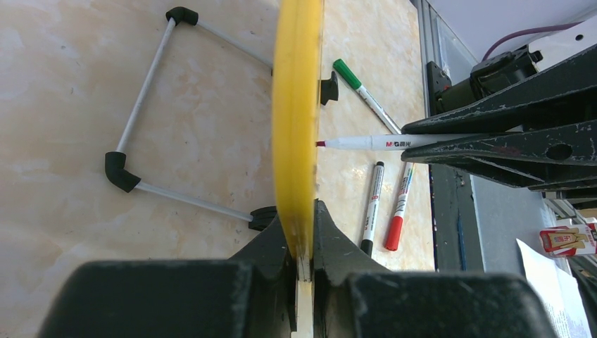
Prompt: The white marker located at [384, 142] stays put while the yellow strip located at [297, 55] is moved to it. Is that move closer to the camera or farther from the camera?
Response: farther

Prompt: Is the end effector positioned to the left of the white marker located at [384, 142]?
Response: yep

